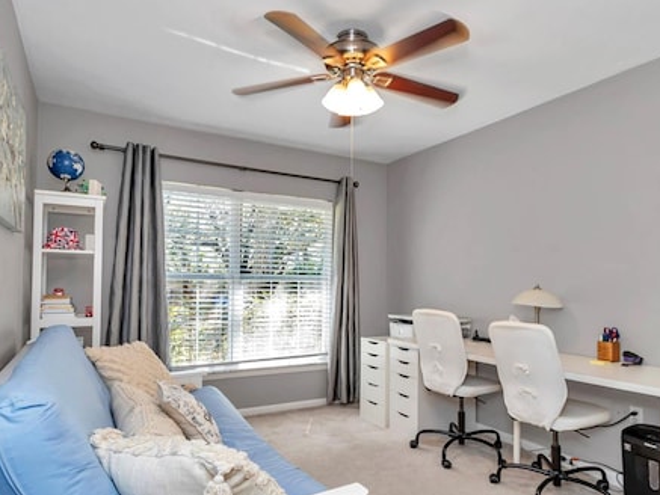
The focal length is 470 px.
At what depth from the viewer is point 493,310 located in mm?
3614

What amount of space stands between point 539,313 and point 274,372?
230 cm

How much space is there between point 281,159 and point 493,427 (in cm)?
290

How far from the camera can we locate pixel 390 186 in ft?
16.2

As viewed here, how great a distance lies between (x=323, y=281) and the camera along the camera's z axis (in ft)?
15.0

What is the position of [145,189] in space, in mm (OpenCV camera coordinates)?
(-1391, -432, 3695)

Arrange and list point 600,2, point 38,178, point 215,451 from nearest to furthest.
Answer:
point 215,451, point 600,2, point 38,178

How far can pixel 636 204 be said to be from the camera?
8.86 ft

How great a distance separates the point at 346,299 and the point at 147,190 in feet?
6.45

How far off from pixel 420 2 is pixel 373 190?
2.78m

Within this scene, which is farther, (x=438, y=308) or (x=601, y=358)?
(x=438, y=308)

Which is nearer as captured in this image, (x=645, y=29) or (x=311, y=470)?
(x=645, y=29)

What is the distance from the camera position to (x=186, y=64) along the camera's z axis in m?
2.85

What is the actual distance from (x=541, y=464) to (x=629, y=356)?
826 mm

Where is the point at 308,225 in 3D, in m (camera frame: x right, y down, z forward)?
(-0.19, -0.20, 4.55)

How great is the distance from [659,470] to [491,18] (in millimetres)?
2324

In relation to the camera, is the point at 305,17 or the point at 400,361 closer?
the point at 305,17

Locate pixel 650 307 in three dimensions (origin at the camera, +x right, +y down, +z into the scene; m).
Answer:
(1.81, 0.34, 2.59)

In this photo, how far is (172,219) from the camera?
156 inches

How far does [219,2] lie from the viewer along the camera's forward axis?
2.23 metres

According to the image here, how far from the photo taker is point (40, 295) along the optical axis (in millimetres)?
2858

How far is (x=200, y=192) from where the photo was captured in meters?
4.05

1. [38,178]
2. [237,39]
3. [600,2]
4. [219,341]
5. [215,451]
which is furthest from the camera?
[219,341]
